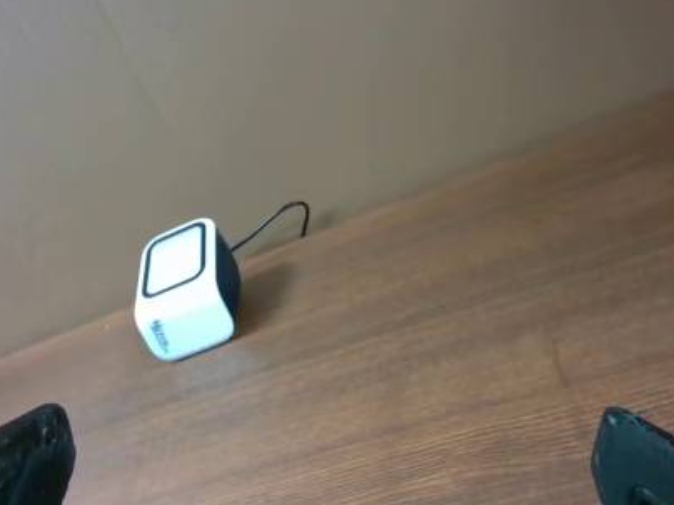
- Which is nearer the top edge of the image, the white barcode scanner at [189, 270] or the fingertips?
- the white barcode scanner at [189, 270]
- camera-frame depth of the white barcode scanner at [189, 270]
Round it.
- 20 inches
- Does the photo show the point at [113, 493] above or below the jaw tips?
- below
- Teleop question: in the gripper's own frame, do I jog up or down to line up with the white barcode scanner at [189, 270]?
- down
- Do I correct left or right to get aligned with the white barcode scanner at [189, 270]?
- left
